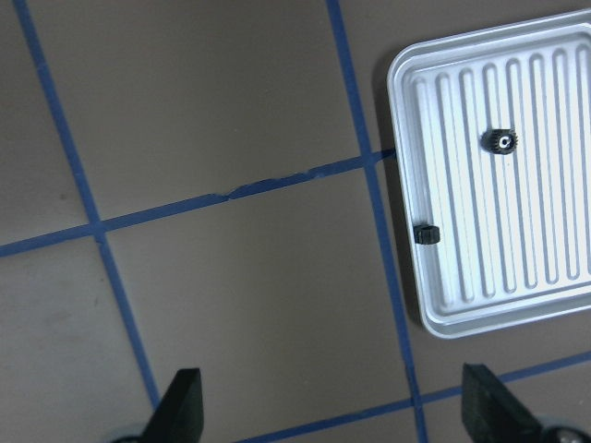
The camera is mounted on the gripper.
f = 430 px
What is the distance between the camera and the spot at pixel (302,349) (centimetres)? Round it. About 41 cm
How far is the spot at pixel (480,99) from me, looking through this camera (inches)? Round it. About 14 in
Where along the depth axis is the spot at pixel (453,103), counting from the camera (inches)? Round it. About 14 in
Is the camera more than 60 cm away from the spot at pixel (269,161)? Nope
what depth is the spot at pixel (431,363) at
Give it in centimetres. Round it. About 41 cm
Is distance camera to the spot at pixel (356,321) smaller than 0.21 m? Nope
